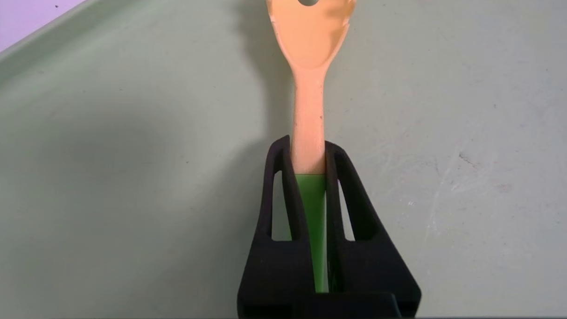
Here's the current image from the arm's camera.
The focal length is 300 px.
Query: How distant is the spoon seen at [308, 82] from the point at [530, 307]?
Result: 0.140 m
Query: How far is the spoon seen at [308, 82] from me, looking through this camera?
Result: 0.123 m
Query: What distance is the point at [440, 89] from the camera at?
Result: 0.142 m
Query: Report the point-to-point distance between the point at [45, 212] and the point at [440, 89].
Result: 0.190 m
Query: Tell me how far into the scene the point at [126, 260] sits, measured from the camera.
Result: 0.131 m
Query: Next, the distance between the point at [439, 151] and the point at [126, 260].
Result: 0.150 m
